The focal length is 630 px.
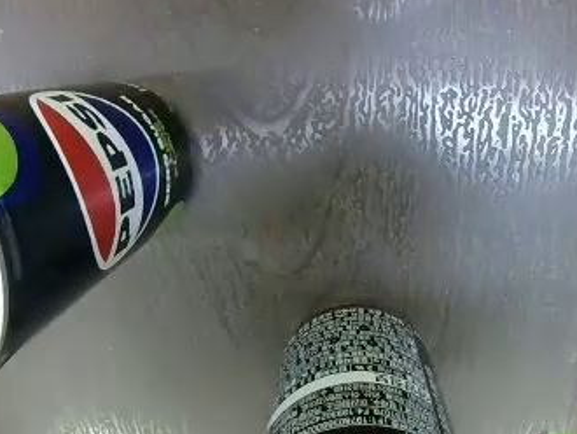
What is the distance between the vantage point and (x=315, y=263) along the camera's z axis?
0.688ft

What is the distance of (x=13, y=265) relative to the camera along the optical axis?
0.317ft

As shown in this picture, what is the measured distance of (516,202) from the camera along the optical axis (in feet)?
0.649

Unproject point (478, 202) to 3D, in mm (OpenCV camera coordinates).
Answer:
(62, -6, 200)

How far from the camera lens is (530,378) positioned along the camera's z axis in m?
0.212

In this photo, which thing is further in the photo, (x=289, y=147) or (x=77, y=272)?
(x=289, y=147)

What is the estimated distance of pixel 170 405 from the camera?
0.753 feet

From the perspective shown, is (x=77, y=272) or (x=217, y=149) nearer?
(x=77, y=272)

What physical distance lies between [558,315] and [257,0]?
5.79 inches

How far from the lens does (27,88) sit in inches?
8.07

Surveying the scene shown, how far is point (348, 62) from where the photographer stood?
193 millimetres

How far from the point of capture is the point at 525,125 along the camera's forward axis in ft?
0.630

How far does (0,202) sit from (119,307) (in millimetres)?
131

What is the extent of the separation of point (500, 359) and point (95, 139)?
15.7cm

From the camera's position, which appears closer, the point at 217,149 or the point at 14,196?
the point at 14,196

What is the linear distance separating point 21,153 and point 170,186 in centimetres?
7.0

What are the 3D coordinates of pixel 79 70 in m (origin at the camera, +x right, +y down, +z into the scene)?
(-0.070, -0.050, 0.202)

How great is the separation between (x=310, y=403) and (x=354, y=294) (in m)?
0.072

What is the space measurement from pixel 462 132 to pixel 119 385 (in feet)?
0.507

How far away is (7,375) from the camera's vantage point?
234mm

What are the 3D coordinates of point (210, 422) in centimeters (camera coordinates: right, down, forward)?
(-3.1, 7.7, 22.9)
